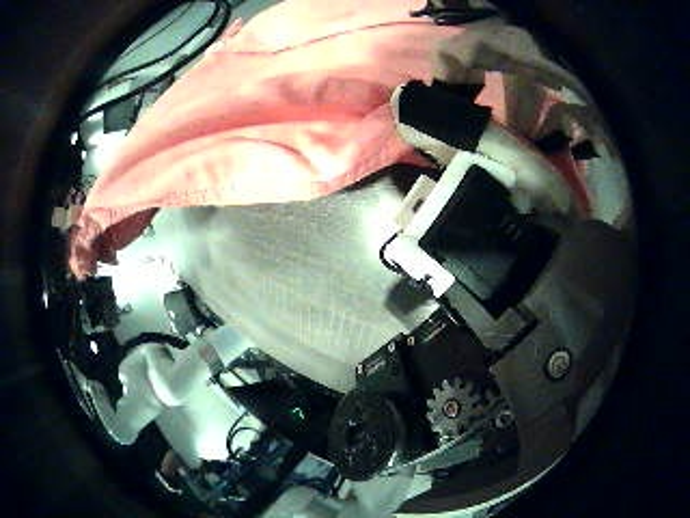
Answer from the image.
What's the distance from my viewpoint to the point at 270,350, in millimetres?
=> 223
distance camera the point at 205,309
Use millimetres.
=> 1258
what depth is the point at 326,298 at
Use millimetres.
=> 141
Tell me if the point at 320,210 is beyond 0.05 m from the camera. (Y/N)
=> Y.
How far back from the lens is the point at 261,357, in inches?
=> 17.0
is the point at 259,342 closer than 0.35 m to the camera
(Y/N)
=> Y.
